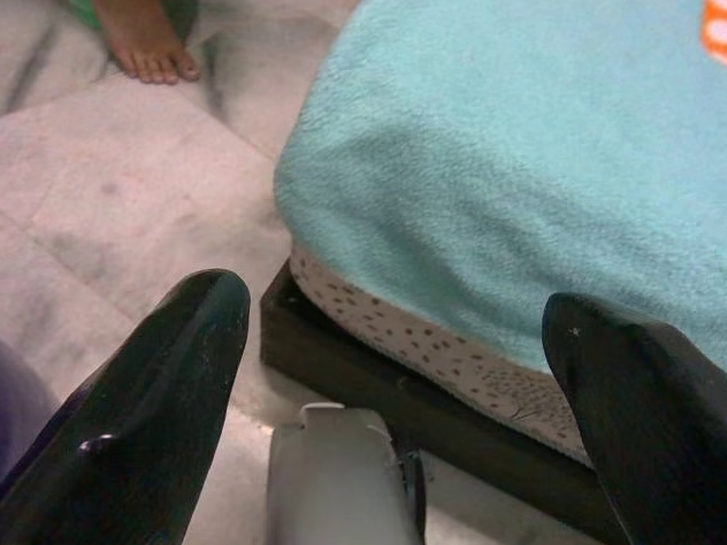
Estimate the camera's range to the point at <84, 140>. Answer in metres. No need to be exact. Approximately 0.65 m.
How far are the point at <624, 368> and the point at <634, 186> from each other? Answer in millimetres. Approximately 147 mm.
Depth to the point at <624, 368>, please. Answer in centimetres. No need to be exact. Approximately 7 cm.
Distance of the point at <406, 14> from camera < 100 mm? No.
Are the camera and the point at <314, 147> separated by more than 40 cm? No.
